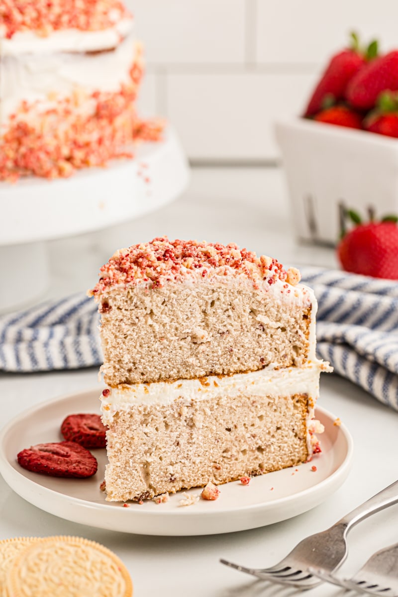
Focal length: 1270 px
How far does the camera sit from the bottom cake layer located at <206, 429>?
approximately 54.6cm
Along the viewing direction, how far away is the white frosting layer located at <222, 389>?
approximately 54.4cm
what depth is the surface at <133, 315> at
approximately 52.9cm
